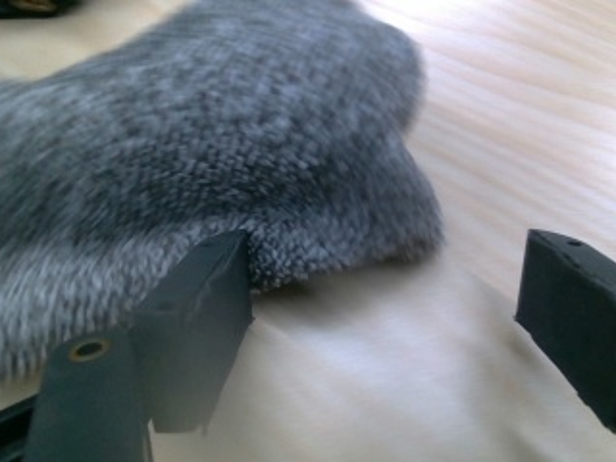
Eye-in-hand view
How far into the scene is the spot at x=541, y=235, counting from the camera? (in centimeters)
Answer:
8.3
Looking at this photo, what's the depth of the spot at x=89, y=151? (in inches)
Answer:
3.7
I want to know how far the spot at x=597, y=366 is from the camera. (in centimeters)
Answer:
6.7
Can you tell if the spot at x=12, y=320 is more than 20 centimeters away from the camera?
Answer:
nope
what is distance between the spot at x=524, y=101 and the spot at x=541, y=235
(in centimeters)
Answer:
8.4
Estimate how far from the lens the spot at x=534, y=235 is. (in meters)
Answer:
0.085
